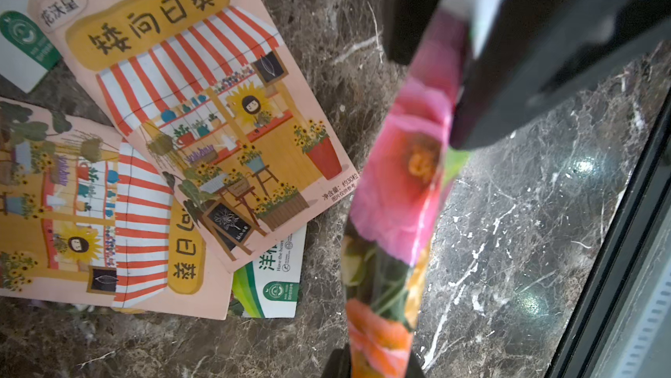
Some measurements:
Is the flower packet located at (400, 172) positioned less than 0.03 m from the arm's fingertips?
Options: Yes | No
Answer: No
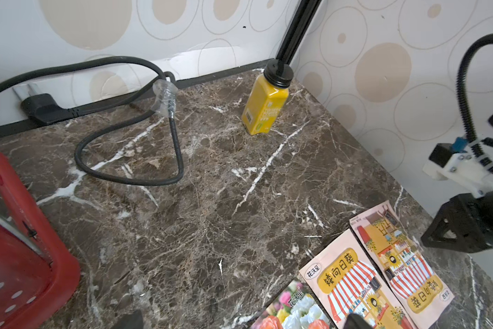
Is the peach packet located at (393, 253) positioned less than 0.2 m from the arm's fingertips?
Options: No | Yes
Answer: No
